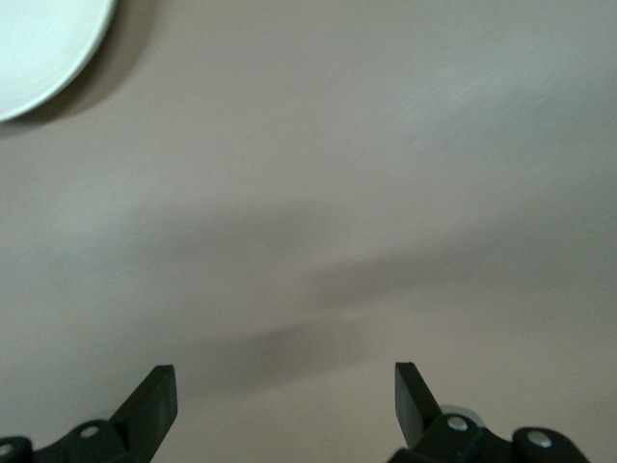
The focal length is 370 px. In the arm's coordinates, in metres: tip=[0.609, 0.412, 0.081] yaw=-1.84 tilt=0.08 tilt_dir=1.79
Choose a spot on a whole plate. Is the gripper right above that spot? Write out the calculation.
Whole plate: at (50, 38)
Spot straight below the gripper: (301, 305)
Error right in the image ≈ -0.137 m
Error up in the image ≈ 0.161 m
Image right, in the arm's axes = (cos(yaw), sin(yaw)) = (cos(-1.84), sin(-1.84)) = (-0.266, -0.964)
Image up, in the arm's axes = (-sin(yaw), cos(yaw)) = (0.964, -0.266)
Move = error right * image right + error up * image up = -0.137 * (-0.266, -0.964) + 0.161 * (0.964, -0.266) = (0.192, 0.089) m
Goal = tip + move = (0.609, 0.412) + (0.192, 0.089) = (0.801, 0.501) m
Length of the move = sqrt(0.192^2 + 0.089^2) = 0.212 m
Lined up (within 0.02 m)? 0.212 >= 0.02, so no
